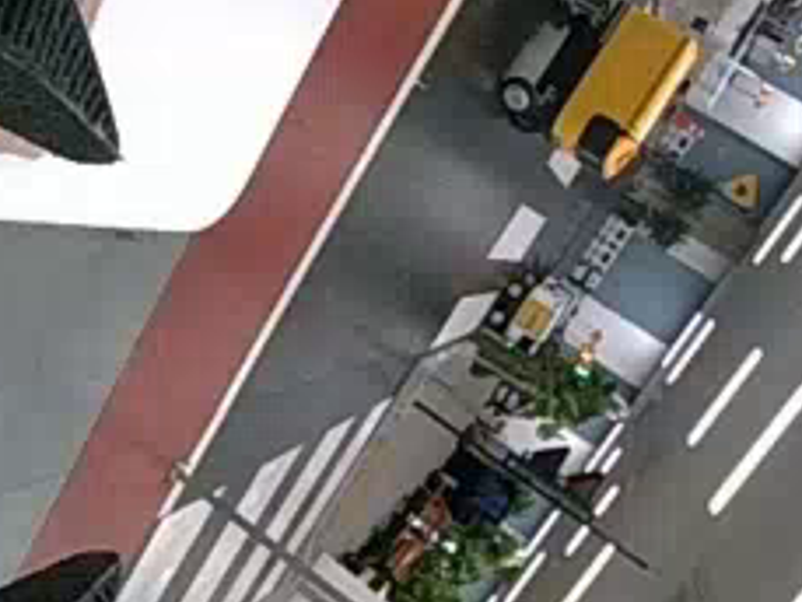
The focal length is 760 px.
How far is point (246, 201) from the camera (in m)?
2.40
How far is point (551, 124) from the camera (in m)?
3.93
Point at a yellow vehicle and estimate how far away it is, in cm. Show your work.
Pixel: (604, 68)
Opposite edges: (561, 147), (630, 9)
Apparent size = √((630 - 561)² + (147 - 9)²) = 154 px
True size ≈ 71.9 cm
Distance = focal length × true size / apparent size = 760 × 71.9 / 154 = 354.8 cm
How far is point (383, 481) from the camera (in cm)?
899.7
